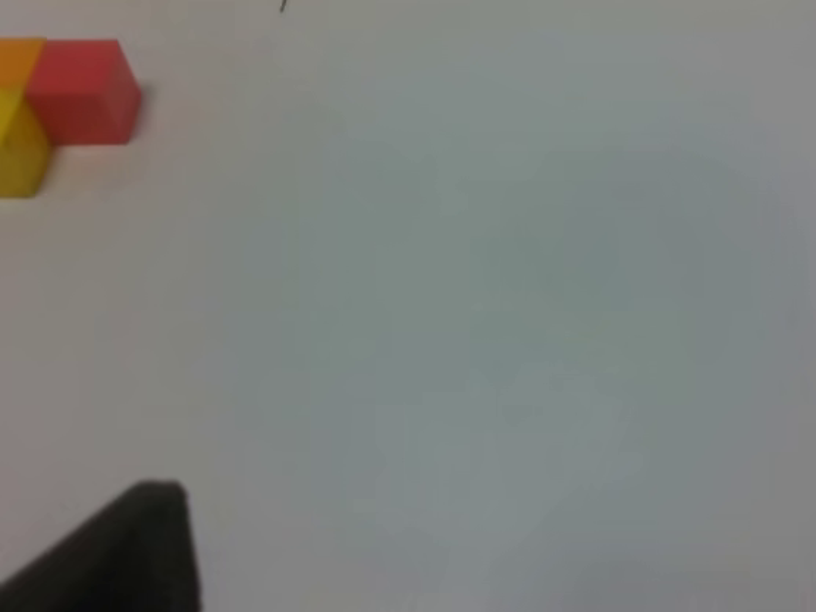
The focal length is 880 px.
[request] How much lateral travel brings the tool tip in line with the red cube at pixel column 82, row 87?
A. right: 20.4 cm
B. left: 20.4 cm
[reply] B. left: 20.4 cm
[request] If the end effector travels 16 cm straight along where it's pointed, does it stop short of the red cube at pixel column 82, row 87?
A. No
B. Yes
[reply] B. Yes
